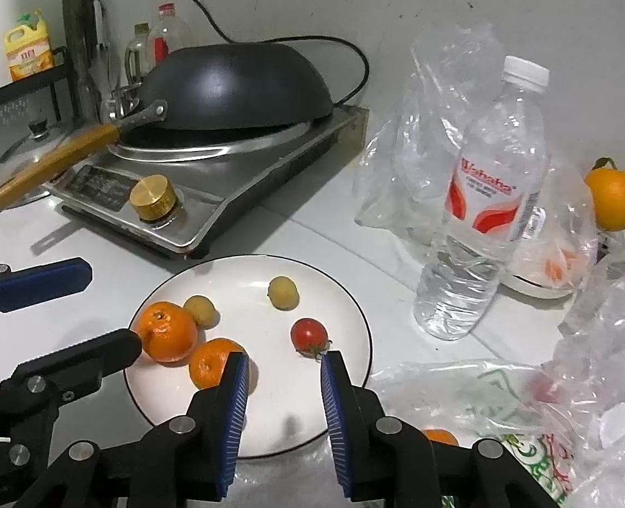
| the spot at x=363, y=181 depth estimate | 14.2 in |
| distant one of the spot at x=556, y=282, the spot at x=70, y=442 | The spot at x=556, y=282 |
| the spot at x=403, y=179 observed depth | 12.1 in |
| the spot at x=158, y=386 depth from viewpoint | 8.2 in |
